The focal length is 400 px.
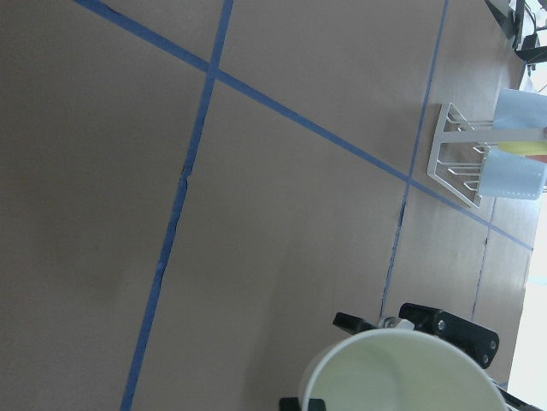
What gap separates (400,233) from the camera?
0.637m

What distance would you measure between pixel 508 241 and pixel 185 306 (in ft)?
3.081

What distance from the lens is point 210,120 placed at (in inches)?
14.73

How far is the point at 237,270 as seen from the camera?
1.361 ft

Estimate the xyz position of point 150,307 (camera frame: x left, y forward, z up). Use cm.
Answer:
(10.9, 35.1, -8.8)

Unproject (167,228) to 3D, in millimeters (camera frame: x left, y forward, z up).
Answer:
(95, 355, -18)

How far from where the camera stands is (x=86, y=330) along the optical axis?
315mm

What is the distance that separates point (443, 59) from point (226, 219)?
50.9 centimetres

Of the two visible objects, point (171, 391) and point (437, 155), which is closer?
point (171, 391)

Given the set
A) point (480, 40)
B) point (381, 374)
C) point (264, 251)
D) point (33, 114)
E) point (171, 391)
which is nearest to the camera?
point (381, 374)

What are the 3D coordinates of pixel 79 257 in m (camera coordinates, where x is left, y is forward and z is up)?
(0.150, 0.306, -0.038)

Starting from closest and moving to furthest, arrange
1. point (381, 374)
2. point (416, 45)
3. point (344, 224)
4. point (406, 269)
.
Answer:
point (381, 374)
point (344, 224)
point (416, 45)
point (406, 269)

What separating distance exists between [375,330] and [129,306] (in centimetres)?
20.9

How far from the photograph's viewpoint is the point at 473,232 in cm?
85.3

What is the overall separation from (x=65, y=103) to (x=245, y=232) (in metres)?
0.205

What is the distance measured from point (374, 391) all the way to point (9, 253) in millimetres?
262

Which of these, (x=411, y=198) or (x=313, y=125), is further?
(x=411, y=198)

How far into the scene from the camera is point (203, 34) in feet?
1.181

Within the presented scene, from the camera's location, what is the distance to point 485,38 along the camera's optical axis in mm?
789

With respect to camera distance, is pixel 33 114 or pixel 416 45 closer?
pixel 33 114

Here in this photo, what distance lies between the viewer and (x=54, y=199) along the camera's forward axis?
29.0cm

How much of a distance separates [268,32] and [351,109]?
0.528ft

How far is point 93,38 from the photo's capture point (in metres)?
0.297
